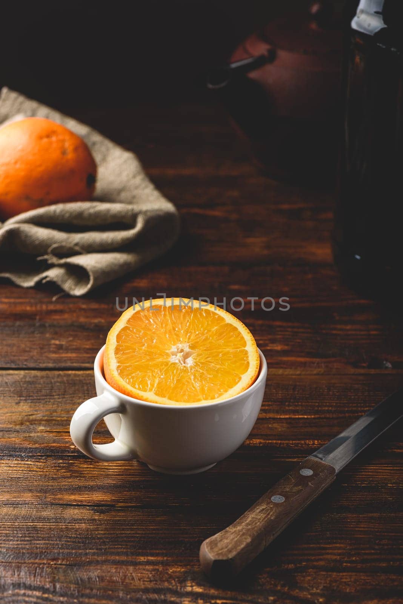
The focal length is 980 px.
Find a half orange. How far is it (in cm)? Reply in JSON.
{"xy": [180, 353], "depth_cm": 51.2}
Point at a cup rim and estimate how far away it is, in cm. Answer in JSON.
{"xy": [190, 406], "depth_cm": 48.0}
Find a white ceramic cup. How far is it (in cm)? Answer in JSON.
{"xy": [166, 426], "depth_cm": 48.6}
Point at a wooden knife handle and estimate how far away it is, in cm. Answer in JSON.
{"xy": [265, 520], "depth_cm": 47.2}
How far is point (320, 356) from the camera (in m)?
0.648
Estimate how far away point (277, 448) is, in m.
0.555
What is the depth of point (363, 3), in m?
0.619
